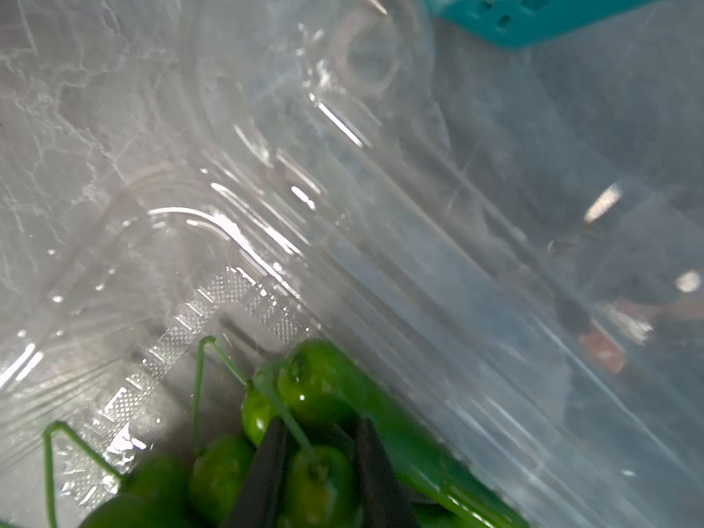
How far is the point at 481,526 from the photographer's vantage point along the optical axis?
118 millimetres

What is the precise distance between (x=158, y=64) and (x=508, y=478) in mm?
201

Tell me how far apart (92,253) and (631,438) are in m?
0.226

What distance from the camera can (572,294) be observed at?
0.146 meters

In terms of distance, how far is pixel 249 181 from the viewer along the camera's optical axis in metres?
0.117

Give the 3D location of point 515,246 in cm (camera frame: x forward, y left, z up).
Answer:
(14.0, -6.5, 0.7)

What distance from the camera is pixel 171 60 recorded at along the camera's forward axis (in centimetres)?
10.9

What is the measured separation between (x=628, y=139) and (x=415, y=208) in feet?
0.316

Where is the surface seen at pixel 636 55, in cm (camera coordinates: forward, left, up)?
(14.6, -11.8, 8.1)

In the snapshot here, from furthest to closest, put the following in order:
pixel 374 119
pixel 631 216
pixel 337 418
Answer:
pixel 631 216, pixel 374 119, pixel 337 418

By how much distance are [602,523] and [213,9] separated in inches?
9.73

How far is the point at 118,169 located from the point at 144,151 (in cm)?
1.1

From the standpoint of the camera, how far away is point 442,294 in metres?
0.135

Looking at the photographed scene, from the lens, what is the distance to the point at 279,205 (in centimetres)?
12.0

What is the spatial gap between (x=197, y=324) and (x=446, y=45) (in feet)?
0.453

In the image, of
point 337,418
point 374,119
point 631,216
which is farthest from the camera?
point 631,216

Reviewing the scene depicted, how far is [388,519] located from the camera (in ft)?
0.208

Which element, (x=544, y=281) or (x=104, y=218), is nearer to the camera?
(x=104, y=218)

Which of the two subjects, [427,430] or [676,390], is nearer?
[427,430]

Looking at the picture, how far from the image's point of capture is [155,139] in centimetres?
11.0

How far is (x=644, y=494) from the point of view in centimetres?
15.7

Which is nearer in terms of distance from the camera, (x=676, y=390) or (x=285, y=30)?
(x=285, y=30)

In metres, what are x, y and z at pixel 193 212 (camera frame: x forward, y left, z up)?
(0.114, 0.058, 0.018)
